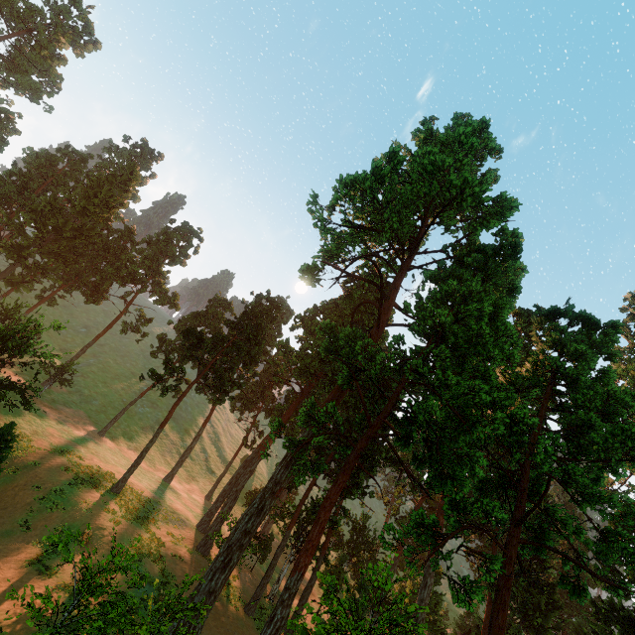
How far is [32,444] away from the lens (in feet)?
88.9

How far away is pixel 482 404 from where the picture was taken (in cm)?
1603

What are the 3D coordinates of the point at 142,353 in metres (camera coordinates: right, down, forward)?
(-41.47, 8.58, 75.19)

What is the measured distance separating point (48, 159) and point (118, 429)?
41.8 m

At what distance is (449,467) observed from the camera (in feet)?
47.5

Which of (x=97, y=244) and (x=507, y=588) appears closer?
(x=507, y=588)

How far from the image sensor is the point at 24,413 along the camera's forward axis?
31172 mm

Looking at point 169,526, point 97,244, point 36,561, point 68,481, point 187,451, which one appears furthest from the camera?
point 97,244

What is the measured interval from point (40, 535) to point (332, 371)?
24881mm

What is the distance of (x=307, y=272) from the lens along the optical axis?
30.1m

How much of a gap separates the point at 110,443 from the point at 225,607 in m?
26.4

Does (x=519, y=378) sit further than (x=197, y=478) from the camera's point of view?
No

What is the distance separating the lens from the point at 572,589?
15281 mm

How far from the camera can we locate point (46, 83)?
210 feet

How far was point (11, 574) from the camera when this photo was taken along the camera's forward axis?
55.3ft

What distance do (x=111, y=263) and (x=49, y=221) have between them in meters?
8.52

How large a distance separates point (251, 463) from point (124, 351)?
174ft

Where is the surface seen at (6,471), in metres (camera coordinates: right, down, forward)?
(-22.79, 11.31, 23.27)

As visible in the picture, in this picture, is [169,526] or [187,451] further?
[187,451]

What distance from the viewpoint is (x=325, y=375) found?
115ft

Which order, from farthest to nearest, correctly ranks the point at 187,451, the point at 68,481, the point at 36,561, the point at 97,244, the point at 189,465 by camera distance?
the point at 189,465 > the point at 97,244 > the point at 187,451 > the point at 68,481 > the point at 36,561

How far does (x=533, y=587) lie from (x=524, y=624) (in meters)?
4.28

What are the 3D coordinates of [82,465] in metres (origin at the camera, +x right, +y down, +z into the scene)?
(-20.98, 13.26, 28.39)
